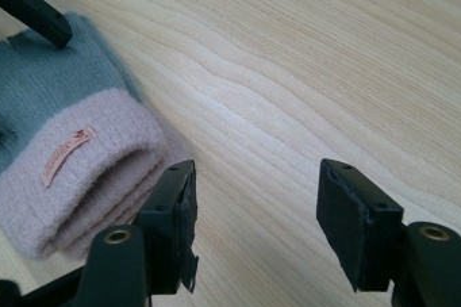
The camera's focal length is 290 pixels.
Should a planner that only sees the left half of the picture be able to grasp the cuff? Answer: Yes
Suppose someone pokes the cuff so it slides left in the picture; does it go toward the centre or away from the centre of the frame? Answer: Away from the centre
